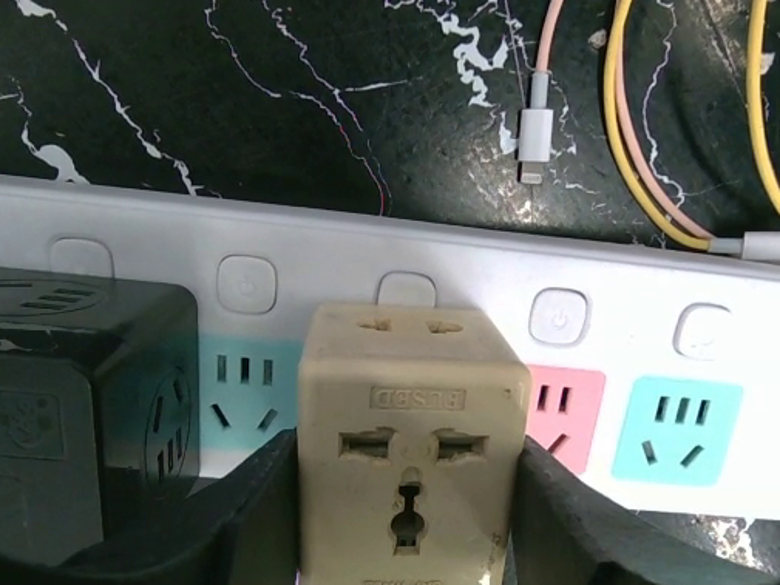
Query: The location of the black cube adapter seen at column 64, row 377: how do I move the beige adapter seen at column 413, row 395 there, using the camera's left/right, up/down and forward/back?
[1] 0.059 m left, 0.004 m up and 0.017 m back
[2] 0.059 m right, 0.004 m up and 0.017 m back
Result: 1
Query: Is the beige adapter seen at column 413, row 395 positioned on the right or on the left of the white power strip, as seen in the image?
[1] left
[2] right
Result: 1
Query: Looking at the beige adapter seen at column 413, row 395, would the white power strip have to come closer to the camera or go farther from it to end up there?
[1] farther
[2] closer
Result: 2
